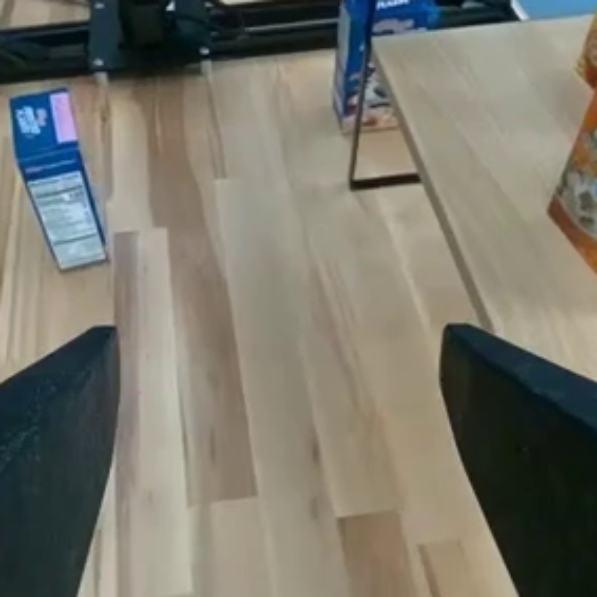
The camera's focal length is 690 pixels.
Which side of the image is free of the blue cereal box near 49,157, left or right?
Right

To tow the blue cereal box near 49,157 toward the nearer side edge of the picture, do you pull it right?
No

